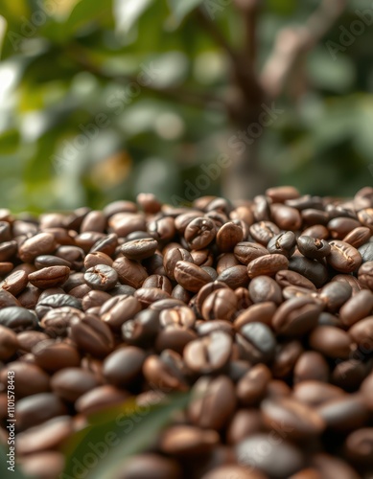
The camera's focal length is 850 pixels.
**From this photo, how wide is the roasted coffee bean near x=291, y=418?**
0.7 centimetres

**I need the length of the brown coffee bean near x=188, y=441.**
1.1 centimetres

**Give the true size of the roasted coffee bean near x=291, y=418 along its longest axis.**
1.2 centimetres

**I want to know how far the brown coffee bean near x=188, y=441 is from the roasted coffee bean near x=291, y=418.**
1.9 centimetres

**If I'm looking through this camera, how far away is the brown coffee bean near x=188, y=441?**
15.0 centimetres

